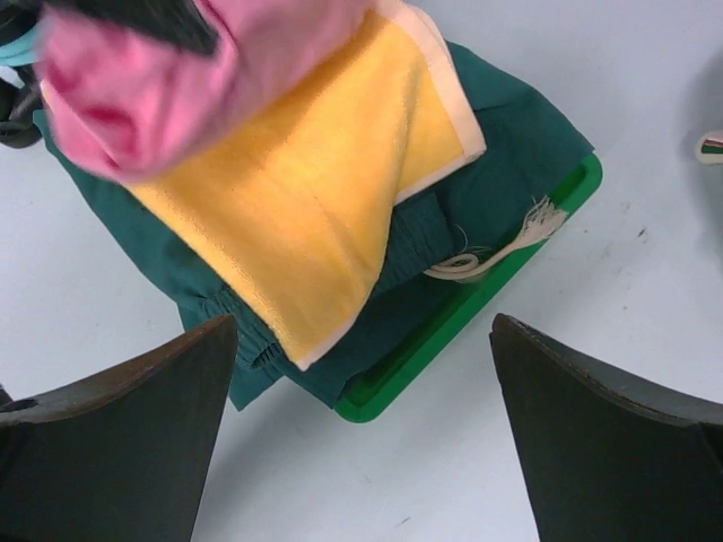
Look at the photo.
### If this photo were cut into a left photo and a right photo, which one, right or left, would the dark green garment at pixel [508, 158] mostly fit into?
Right.

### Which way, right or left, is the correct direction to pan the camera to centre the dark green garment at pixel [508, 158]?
Right.

